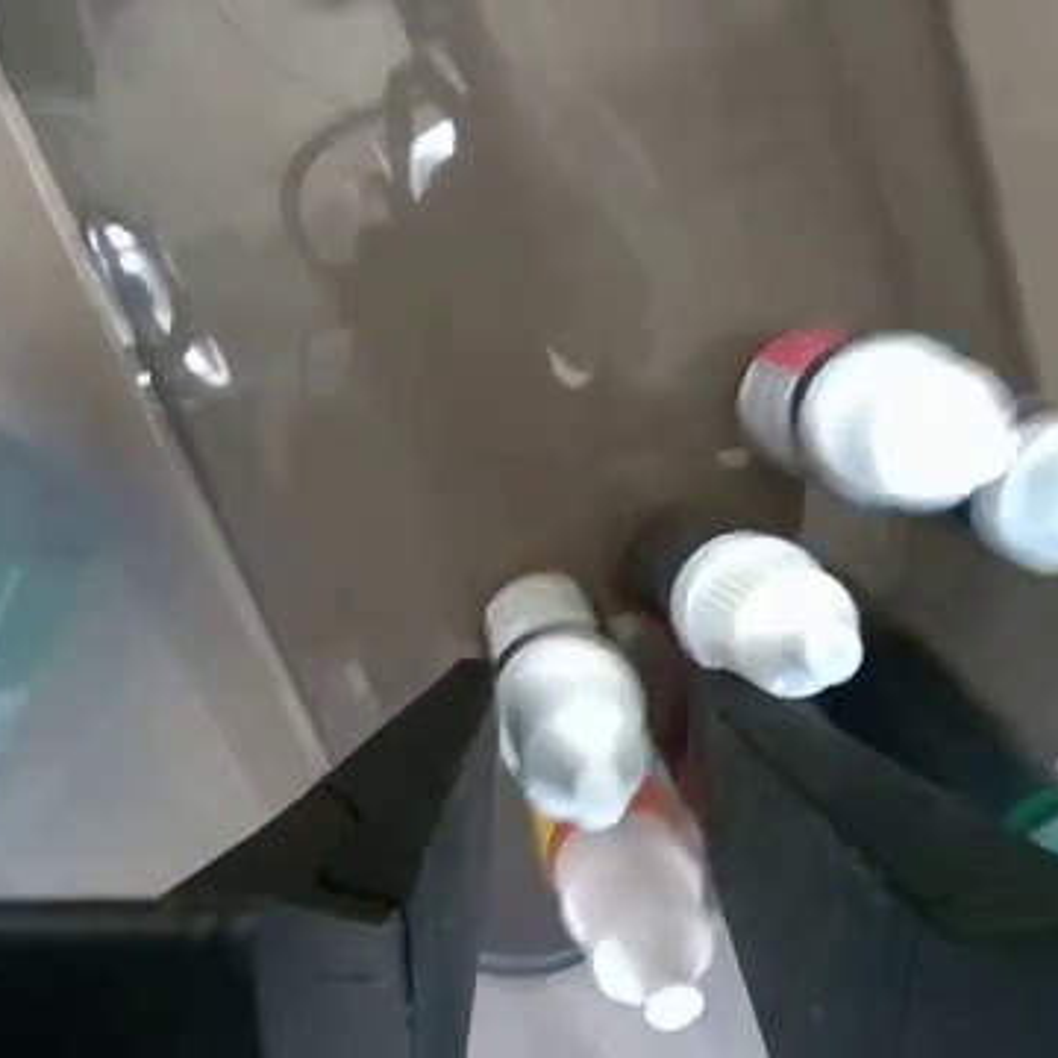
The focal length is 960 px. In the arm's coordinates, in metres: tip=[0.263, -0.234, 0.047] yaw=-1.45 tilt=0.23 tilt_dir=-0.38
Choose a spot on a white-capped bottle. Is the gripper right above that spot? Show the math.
White-capped bottle: at (571, 733)
Where the gripper would land: (596, 703)
Error right in the picture: about -0.004 m
Error up in the picture: about -0.001 m
Picture right, in the arm's axes = (cos(yaw), sin(yaw)) = (cos(-1.45), sin(-1.45)) = (0.121, -0.993)
Picture up, in the arm's axes = (-sin(yaw), cos(yaw)) = (0.993, 0.121)
Move = error right * picture right + error up * picture up = -0.004 * (0.121, -0.993) + (-0.001) * (0.993, 0.121) = (-0.001, 0.004) m
Goal = tip + move = (0.263, -0.234) + (-0.001, 0.004) = (0.262, -0.230) m
Length of the move = sqrt((-0.001)^2 + 0.004^2) = 0.004 m
Lined up (within 0.02 m)? 0.004 < 0.02, so yes
